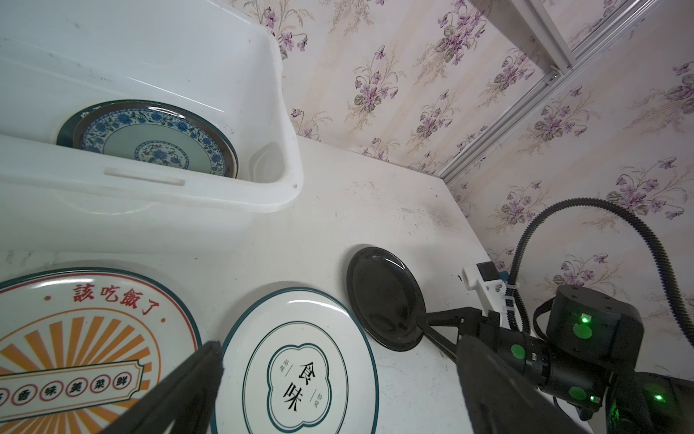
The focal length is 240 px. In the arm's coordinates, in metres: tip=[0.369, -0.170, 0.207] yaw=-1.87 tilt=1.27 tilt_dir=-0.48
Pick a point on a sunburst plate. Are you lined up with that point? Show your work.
Sunburst plate: at (75, 337)
Going straight down, the gripper lands at: (235, 414)
Error right in the picture ≈ -0.134 m
Error up in the picture ≈ 0.039 m
Picture right, in the arm's axes = (cos(yaw), sin(yaw)) = (cos(-1.87), sin(-1.87)) = (-0.295, -0.956)
Picture up, in the arm's axes = (-sin(yaw), cos(yaw)) = (0.956, -0.295)
Move = error right · picture right + error up · picture up = -0.134 · (-0.295, -0.956) + 0.039 · (0.956, -0.295) = (0.077, 0.117) m
New position = tip + move = (0.369, -0.170) + (0.077, 0.117) = (0.446, -0.053) m
Distance to move = √(0.077² + 0.117²) = 0.140 m
Lined up (within 0.02 m)? 0.140 ≥ 0.02, so no
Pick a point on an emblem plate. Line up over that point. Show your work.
Emblem plate: at (296, 369)
Going straight down, the gripper lands at: (235, 414)
Error right in the picture ≈ 0.054 m
Error up in the picture ≈ 0.039 m
Picture right, in the arm's axes = (cos(yaw), sin(yaw)) = (cos(-1.87), sin(-1.87)) = (-0.295, -0.956)
Picture up, in the arm's axes = (-sin(yaw), cos(yaw)) = (0.956, -0.295)
Move = error right · picture right + error up · picture up = 0.054 · (-0.295, -0.956) + 0.039 · (0.956, -0.295) = (0.021, -0.063) m
New position = tip + move = (0.369, -0.170) + (0.021, -0.063) = (0.390, -0.233) m
Distance to move = √(0.021² + (-0.063)²) = 0.066 m
Lined up before the move (within 0.02 m)? 0.066 ≥ 0.02, so no
